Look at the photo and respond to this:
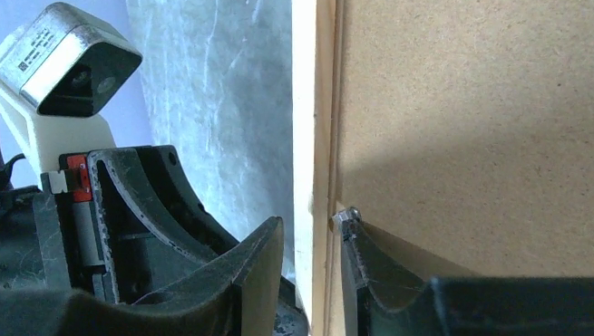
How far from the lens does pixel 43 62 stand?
6.42 inches

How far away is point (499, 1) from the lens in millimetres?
80

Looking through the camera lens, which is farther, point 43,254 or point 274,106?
point 274,106

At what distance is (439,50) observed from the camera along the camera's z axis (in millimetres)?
97

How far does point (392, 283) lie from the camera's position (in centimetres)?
8.1

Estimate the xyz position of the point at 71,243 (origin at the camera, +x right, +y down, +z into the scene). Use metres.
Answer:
(-0.094, 0.032, 0.171)

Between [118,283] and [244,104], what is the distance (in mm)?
117

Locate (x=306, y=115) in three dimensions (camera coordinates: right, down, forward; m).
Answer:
(0.004, -0.019, 0.142)

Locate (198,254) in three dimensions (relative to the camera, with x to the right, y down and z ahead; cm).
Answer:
(-4.4, 3.9, 18.0)

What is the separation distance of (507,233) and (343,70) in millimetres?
71

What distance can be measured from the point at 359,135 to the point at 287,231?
0.11 meters

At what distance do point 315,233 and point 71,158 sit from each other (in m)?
0.11

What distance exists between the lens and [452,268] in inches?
4.38

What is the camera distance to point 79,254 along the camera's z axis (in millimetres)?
173

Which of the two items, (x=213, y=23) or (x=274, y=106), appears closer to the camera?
(x=274, y=106)

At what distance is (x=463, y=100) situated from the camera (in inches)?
3.71

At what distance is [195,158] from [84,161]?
0.635 feet

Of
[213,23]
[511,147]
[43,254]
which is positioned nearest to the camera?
[511,147]

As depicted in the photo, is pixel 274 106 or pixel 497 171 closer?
pixel 497 171

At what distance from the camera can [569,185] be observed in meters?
0.08

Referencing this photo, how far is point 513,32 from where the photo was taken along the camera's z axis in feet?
0.26

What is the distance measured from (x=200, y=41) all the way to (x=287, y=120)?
11.5 cm

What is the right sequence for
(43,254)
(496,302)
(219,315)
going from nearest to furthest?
(496,302), (219,315), (43,254)
